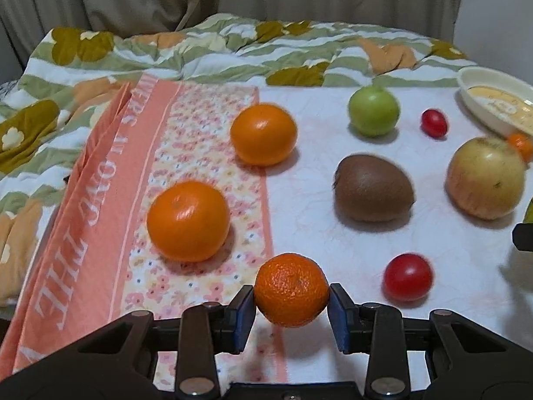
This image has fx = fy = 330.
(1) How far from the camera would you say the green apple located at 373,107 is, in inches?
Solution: 11.5 inches
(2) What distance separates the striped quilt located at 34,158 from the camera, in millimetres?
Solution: 596 millimetres
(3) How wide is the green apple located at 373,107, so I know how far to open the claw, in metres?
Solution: 0.051 metres
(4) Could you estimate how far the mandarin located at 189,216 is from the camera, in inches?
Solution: 7.8 inches
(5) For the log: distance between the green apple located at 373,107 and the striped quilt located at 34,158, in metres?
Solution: 0.769 metres
